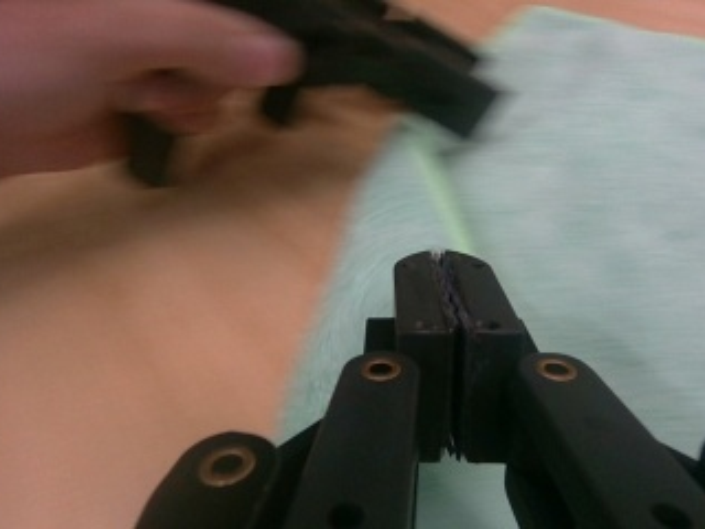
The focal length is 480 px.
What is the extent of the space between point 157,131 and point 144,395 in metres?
0.098

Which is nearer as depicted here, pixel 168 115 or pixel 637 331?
pixel 637 331

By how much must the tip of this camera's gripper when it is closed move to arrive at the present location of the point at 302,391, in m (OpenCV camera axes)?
(-0.035, 0.033, 0.041)

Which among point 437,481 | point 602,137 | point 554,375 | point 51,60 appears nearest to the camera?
point 554,375

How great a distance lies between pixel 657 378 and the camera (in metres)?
0.121

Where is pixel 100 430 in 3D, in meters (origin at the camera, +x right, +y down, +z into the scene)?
(-0.083, 0.055, 0.167)

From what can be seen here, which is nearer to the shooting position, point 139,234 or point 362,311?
point 362,311

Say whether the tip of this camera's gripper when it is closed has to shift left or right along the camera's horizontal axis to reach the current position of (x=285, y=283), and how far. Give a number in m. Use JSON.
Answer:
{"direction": "left", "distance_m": 0.044}

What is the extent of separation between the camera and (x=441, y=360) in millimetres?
77

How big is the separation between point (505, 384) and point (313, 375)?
9.0cm

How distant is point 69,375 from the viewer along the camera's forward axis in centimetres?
18.5

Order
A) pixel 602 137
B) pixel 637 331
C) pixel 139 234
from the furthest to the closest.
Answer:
pixel 139 234
pixel 602 137
pixel 637 331

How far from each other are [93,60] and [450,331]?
0.144 m

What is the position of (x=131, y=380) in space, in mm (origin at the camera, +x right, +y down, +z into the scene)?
(-77, 41, 176)

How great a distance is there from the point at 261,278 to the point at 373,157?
0.234ft

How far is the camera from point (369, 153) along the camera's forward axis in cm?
21.1

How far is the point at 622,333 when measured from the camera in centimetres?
13.1

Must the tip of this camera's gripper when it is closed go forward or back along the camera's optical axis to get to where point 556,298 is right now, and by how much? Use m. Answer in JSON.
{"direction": "forward", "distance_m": 0.033}

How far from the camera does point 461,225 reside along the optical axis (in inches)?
6.75

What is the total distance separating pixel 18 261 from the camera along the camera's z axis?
0.778 ft

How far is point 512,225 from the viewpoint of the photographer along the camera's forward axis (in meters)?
0.165

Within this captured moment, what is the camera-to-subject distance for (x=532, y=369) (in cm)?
6.8

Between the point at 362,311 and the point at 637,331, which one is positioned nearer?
the point at 637,331

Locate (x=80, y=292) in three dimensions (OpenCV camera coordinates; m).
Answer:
(-0.113, 0.012, 0.212)

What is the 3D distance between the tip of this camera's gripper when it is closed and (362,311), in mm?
55

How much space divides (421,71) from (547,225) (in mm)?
68

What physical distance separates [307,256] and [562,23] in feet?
0.570
